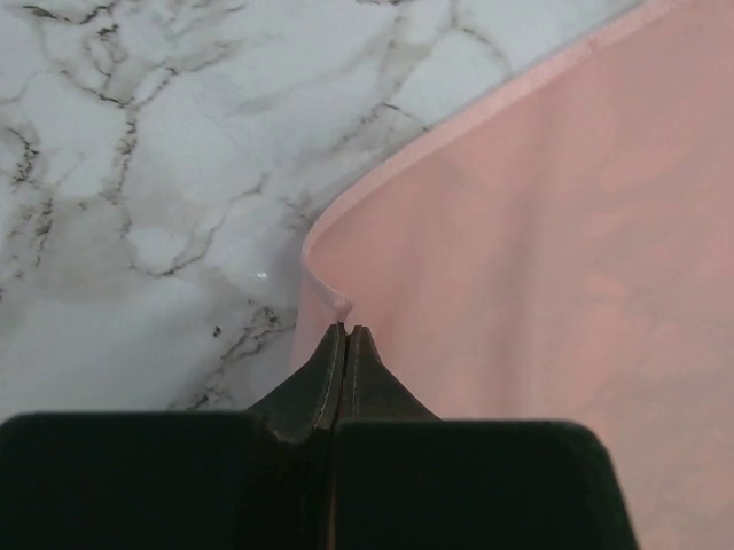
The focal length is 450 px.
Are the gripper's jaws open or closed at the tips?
Closed, or very nearly so

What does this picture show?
It shows a dark gripper at the corner of a light pink cloth on a white marble-patterned surface.

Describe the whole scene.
A piece of pale pink cloth lies on a white surface with grey and black marble veining. The dark tips of a gripper come in from the bottom of the view and meet at the cloth's corner, which looks pinched and slightly raised. The cloth fills most of the right side, while the marbled surface shows at the upper left.

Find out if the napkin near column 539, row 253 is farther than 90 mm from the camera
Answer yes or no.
yes

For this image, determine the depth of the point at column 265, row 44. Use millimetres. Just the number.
162

